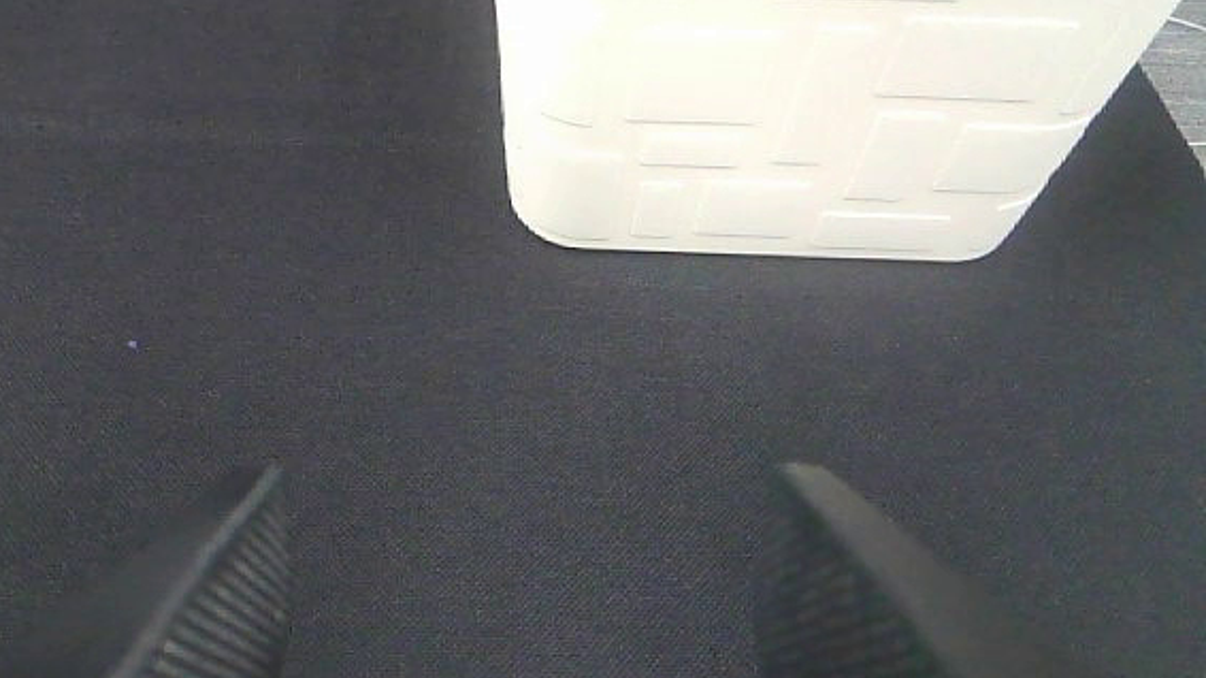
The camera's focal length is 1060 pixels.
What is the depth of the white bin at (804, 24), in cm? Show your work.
Real span ≈ 21.0 cm
Opposite edges: (497, 26), (1162, 26)
Span in pixels = 1162 - 497 = 665 px
Depth = focal length * real span / span in pixels = 1060 * 21.0 / 665 = 33.5 cm
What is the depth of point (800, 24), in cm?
33.8
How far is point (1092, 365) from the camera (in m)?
0.42
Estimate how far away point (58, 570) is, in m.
0.35
